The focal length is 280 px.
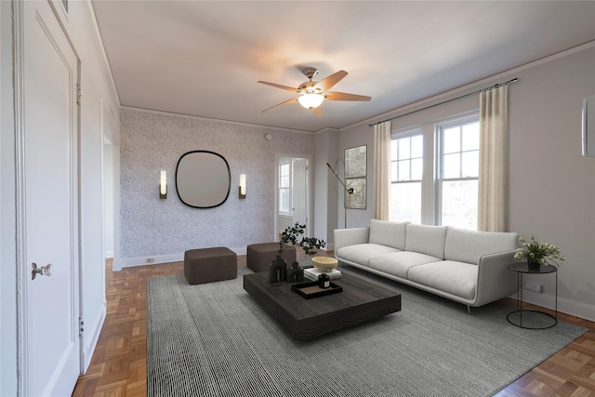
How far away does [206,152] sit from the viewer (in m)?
5.43

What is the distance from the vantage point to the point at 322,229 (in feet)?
20.7

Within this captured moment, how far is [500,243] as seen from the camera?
3164mm

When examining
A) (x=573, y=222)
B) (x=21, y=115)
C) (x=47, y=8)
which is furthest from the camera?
(x=573, y=222)

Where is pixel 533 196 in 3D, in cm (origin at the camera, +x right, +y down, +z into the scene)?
(264, -2, 317)

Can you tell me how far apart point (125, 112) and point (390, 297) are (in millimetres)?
4915

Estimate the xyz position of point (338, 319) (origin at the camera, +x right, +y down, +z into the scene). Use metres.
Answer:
(0.35, 1.02, 2.38)

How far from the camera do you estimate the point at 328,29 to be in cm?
252

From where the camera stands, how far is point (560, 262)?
2973 mm

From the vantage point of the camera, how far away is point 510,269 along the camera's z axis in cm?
277

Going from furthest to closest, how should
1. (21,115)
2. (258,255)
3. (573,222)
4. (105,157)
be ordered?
1. (105,157)
2. (258,255)
3. (573,222)
4. (21,115)

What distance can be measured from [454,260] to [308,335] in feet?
7.62

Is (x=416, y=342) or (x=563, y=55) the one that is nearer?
(x=416, y=342)

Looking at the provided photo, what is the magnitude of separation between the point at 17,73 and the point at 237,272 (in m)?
3.66

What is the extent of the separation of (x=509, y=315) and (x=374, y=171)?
2955 mm

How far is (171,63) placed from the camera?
10.5ft

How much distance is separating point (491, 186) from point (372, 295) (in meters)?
2.12

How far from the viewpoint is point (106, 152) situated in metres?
5.23

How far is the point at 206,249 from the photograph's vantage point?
14.3 feet

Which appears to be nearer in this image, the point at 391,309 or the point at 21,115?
the point at 21,115

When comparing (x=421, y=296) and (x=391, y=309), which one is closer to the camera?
(x=391, y=309)

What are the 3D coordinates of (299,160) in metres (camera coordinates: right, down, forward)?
(0.06, -0.96, 7.12)

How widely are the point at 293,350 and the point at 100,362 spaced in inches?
56.7
